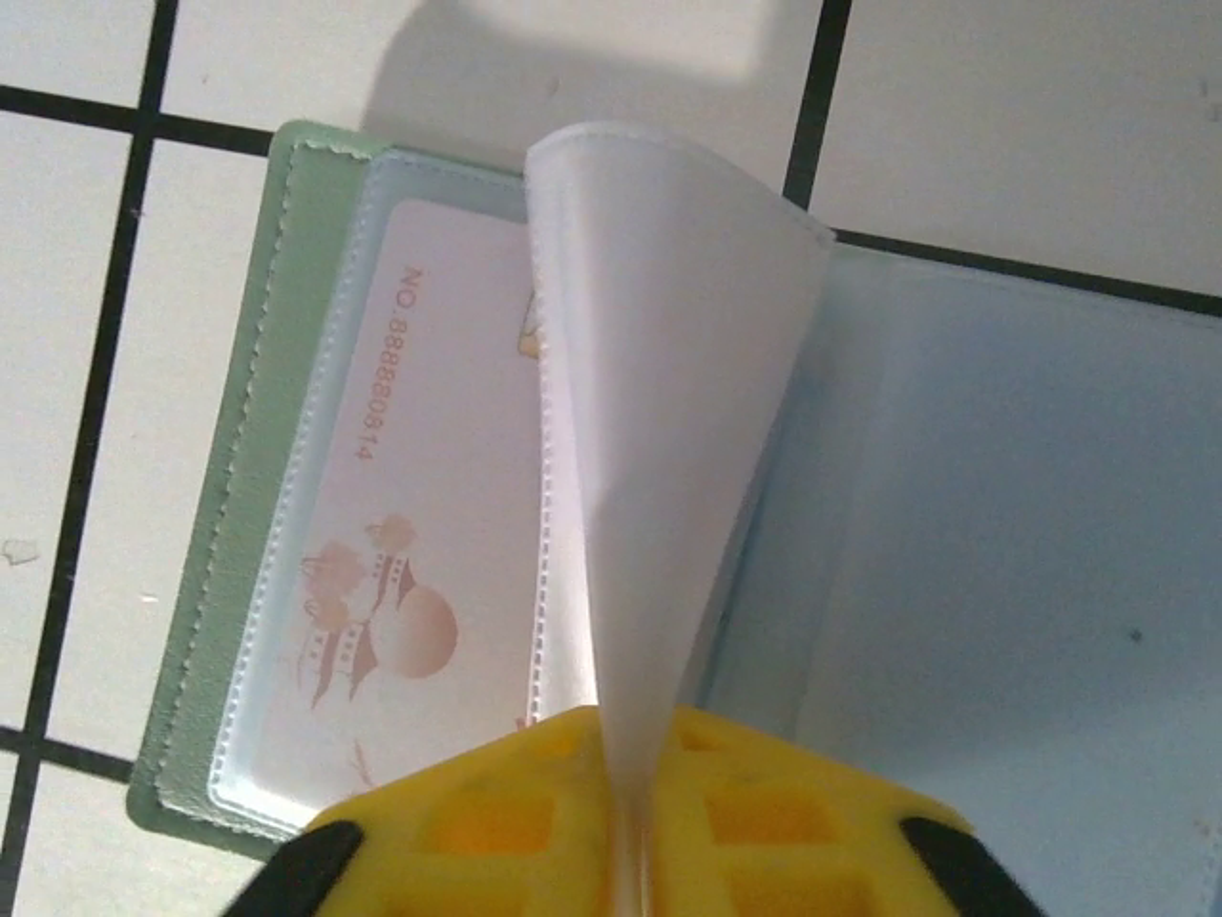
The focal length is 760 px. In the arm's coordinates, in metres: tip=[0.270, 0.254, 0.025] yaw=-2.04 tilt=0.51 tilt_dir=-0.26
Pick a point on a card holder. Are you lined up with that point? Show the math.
Card holder: at (1012, 575)
Where the gripper would land: (635, 718)
Gap right in the image ≈ 0.050 m
Gap up in the image ≈ 0.020 m
Image right, in the arm's axes = (cos(yaw), sin(yaw)) = (cos(-2.04), sin(-2.04)) = (-0.452, -0.892)
Image up, in the arm's axes = (-sin(yaw), cos(yaw)) = (0.892, -0.452)
Move = gap right × image right + gap up × image up = 0.050 × (-0.452, -0.892) + 0.020 × (0.892, -0.452) = (-0.005, -0.054) m
New position = tip + move = (0.270, 0.254) + (-0.005, -0.054) = (0.265, 0.200) m
Length of the move = √((-0.005)² + (-0.054)²) = 0.054 m
Lined up (within 0.02 m)? 0.054 ≥ 0.02, so no
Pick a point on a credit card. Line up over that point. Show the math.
Credit card: at (411, 554)
Where the gripper would land: (635, 718)
Gap right in the image ≈ -0.032 m
Gap up in the image ≈ 0.023 m
Image right, in the arm's axes = (cos(yaw), sin(yaw)) = (cos(-2.04), sin(-2.04)) = (-0.452, -0.892)
Image up, in the arm's axes = (-sin(yaw), cos(yaw)) = (0.892, -0.452)
Move = gap right × image right + gap up × image up = -0.032 × (-0.452, -0.892) + 0.023 × (0.892, -0.452) = (0.035, 0.018) m
New position = tip + move = (0.270, 0.254) + (0.035, 0.018) = (0.305, 0.272) m
Length of the move = √(0.035² + 0.018²) = 0.039 m
Lined up before moving (within 0.02 m)? 0.039 ≥ 0.02, so no
